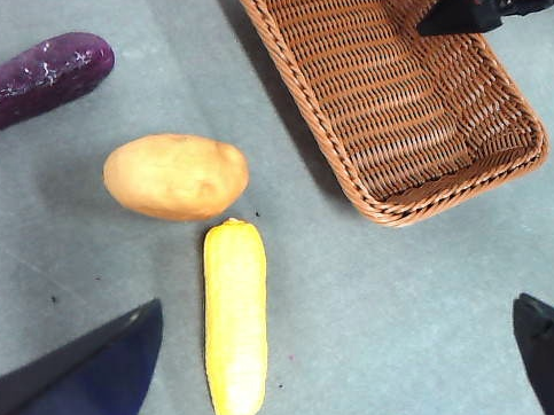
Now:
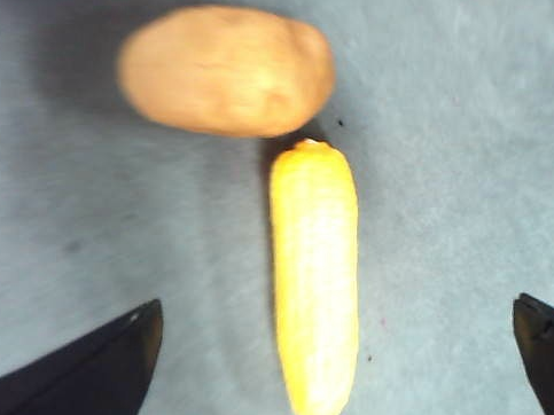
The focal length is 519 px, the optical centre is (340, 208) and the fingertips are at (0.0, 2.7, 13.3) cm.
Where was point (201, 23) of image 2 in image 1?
[158, 142]
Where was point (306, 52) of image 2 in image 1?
[228, 158]
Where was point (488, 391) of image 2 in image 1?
[377, 414]
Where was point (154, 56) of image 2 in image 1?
[126, 162]
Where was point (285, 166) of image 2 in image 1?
[213, 233]
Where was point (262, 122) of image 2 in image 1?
[196, 202]
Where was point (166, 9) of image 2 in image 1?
[136, 138]
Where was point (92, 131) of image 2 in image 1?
[76, 219]
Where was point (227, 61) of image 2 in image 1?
[174, 162]
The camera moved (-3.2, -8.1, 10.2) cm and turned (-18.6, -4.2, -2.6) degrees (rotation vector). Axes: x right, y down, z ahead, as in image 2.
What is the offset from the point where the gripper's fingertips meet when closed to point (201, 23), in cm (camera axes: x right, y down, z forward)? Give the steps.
Match in image 1: (158, 142)
Lens distortion: small
Corrected for the turn = (158, 142) rotated by (18.6, 4.2, 2.6) degrees = (191, -48)
Shift in y = -48 - 23 = -71 px
Pixels from centre = -48 - 208 = -256 px
Depth = (focal length * move down - pixels from centre * move ahead) / shift = (519 * (-8.1) - (-256) * 10.2) / (-71) = (-4203.9 - (-2611.2)) / (-71) = -1592.7 / (-71) = 22.4 cm
Right of the camera = (x - centre x) * depth / focal length = (201 - 340) * 22.4 / 519 = -6.0 cm
Down from the camera = (y - centre y) * depth / focal length = (23 - 208) * 22.4 / 519 = -8.0 cm
Offset = (right, down, depth) - fingertips = (-6.0, -8.0, 22.4) - (0.0, 2.7, 13.3) = (-6.0, -10.7, 9.1) cm
Is that point where the fingertips would close? no
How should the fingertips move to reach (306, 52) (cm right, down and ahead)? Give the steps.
Match in image 1: (228, 158)
Lens distortion: small
Corrected for the turn = (228, 158) rotated by (18.6, 4.2, 2.6) degrees = (266, -27)
Shift in y = -27 - 52 = -79 px
Pixels from centre = -27 - 208 = -235 px
Depth = (focal length * move down - pixels from centre * move ahead) / shift = (519 * (-8.1) - (-235) * 10.2) / (-79) = (-4203.9 - (-2397)) / (-79) = -1806.9 / (-79) = 22.9 cm
Right of the camera = (x - centre x) * depth / focal length = (306 - 340) * 22.9 / 519 = -1.5 cm
Down from the camera = (y - centre y) * depth / focal length = (52 - 208) * 22.9 / 519 = -6.9 cm
Offset = (right, down, depth) - fingertips = (-1.5, -6.9, 22.9) - (0.0, 2.7, 13.3) = (-1.5, -9.6, 9.6) cm
Is that point where the fingertips would close? no
